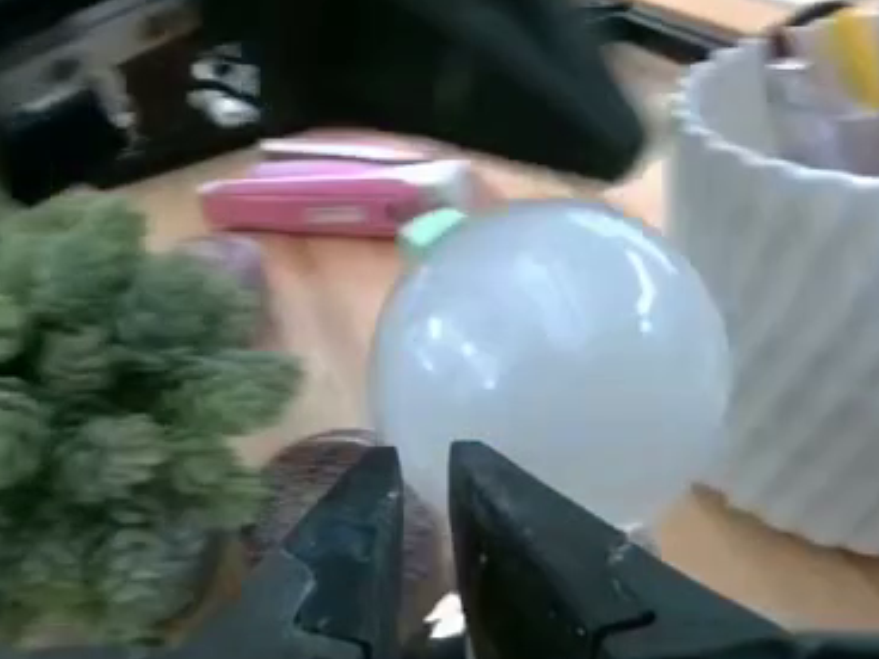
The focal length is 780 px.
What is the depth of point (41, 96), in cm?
14.0
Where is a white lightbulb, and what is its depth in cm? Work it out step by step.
Position in the image: (550, 361)
Edge pixels: (376, 350), (729, 373)
Span in the image = √((729 - 376)² + (373 - 350)²) = 354 px
Actual span ≈ 5.8 cm
Distance = focal length × actual span / span in the image = 780 × 5.8 / 354 = 12.8 cm
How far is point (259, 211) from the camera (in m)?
0.46
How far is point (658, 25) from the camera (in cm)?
58.4
